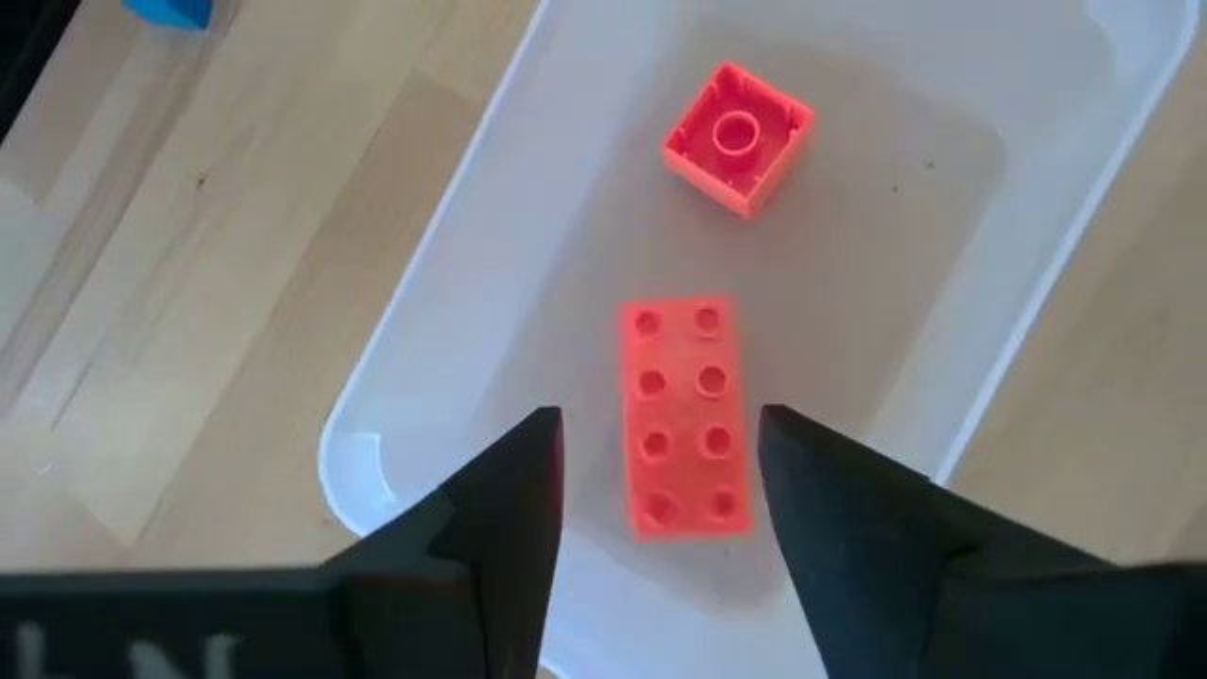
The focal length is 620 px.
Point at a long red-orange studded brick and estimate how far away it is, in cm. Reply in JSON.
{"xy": [681, 419], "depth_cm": 16.8}
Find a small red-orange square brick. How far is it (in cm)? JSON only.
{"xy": [738, 138], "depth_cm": 18.5}
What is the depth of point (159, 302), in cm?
25.9
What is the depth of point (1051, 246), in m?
0.17
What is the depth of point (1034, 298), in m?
0.17
